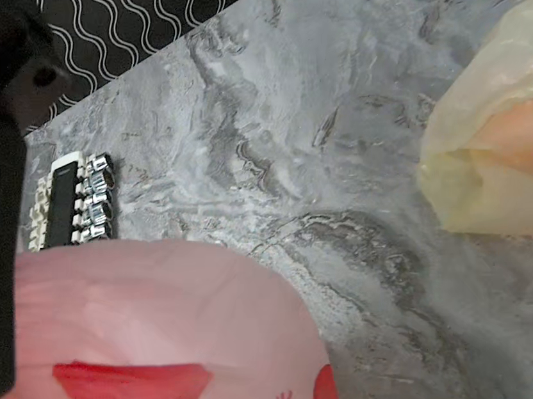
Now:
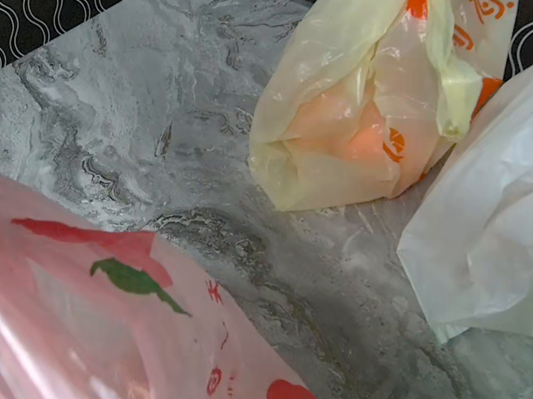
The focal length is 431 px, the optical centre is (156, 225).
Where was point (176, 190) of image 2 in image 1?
[329, 188]
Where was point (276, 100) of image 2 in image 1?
[458, 109]
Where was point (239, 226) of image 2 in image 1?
[394, 238]
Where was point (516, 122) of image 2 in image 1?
out of view
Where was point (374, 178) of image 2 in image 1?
out of view
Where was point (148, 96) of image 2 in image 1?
[316, 76]
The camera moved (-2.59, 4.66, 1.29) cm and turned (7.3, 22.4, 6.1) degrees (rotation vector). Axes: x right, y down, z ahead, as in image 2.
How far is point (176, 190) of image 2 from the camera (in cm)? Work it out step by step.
Same point in image 1: (329, 188)
Lens distortion: small
With the camera's turn undone = (329, 188) rotated by (-7.3, -22.4, -6.1) degrees = (150, 236)
Shift in y = 236 - 190 = 46 px
Pixels from centre = 236 - 225 = 11 px
Depth = (focal length · move down - pixels from centre · move ahead) / shift = (431 · 4.66 - 11 · 1.29) / 46 = (2008.46 - 14.19) / 46 = 1994.27 / 46 = 43.4 cm
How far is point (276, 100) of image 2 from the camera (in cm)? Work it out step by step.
Same point in image 1: (458, 109)
Lens distortion: small, but non-square pixels can throw off triangulation
Estimated depth ≈ 35.0 cm
